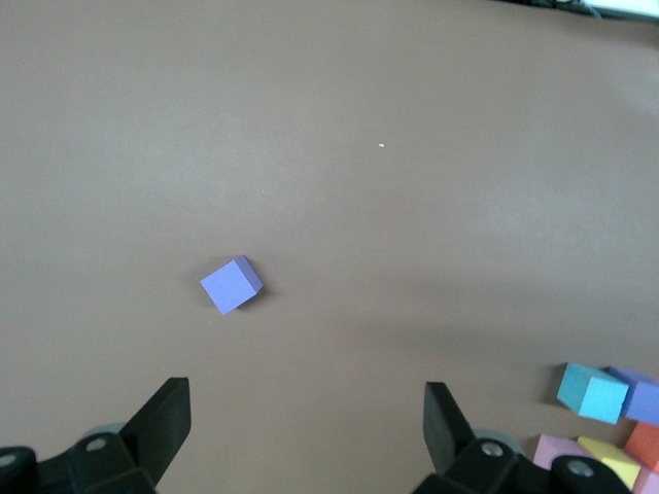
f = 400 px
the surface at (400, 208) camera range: 24.5 inches
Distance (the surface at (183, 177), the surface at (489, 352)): 22.0 inches
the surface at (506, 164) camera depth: 24.3 inches
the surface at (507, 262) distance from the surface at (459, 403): 9.5 inches
